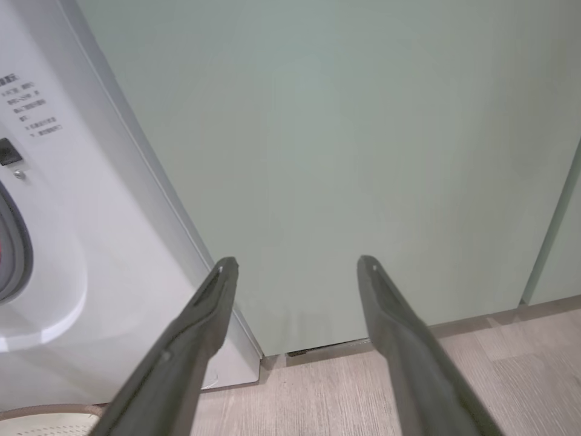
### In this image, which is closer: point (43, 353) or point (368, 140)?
Point (368, 140) is nearer.

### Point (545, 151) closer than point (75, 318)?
yes

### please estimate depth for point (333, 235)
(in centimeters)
Point (333, 235) sits about 36 cm away.

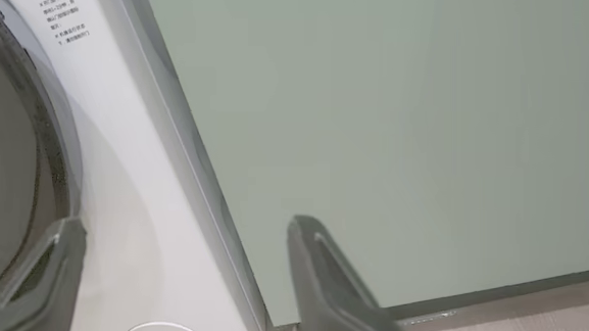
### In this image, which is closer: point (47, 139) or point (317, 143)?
Point (47, 139) is nearer.

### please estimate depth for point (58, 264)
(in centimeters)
Point (58, 264) sits about 9 cm away.

